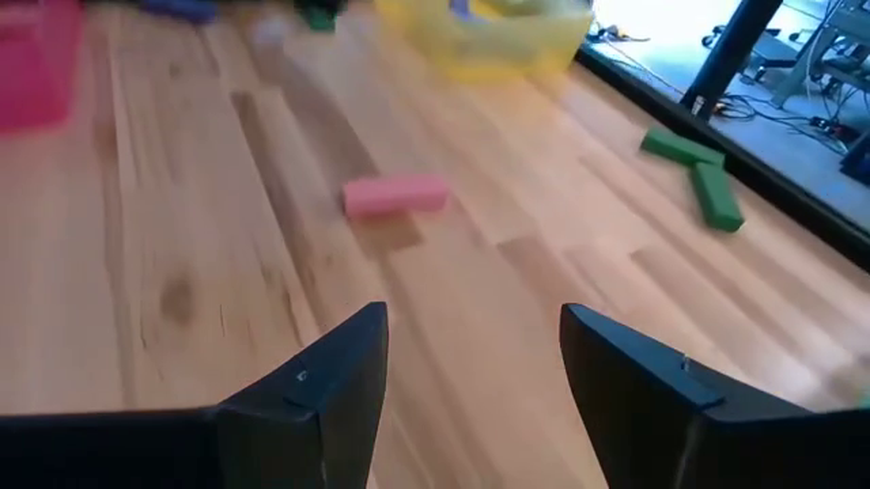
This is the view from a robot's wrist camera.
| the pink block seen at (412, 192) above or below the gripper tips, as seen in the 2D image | above |
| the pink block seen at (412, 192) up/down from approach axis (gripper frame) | 2 cm down |
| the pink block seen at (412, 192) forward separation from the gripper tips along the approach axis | 22 cm |
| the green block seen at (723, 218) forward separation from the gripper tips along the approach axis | 25 cm |
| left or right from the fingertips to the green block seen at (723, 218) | right |
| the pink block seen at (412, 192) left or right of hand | left |
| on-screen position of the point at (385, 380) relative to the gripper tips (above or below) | below |
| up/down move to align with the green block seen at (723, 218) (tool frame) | 5 cm down |
